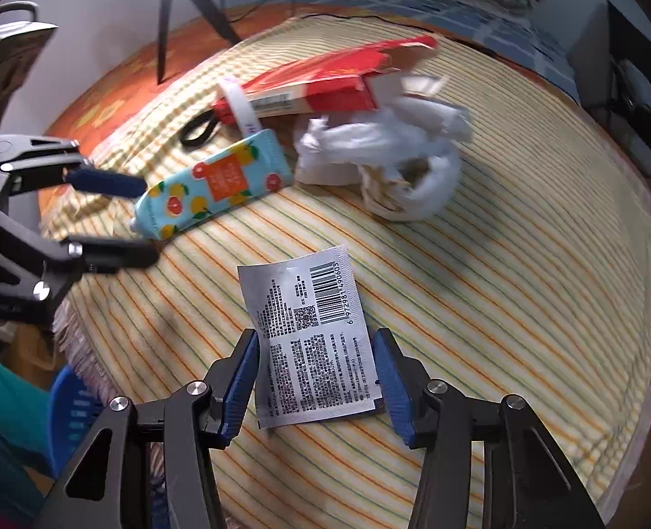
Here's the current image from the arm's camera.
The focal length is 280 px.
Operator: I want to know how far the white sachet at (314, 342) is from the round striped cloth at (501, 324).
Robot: about 9.6 cm
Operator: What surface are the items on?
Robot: a table with a striped cloth
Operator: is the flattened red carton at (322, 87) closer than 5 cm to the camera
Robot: no
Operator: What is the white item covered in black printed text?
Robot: a small sachet or packet
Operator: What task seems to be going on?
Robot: gripping the white packet
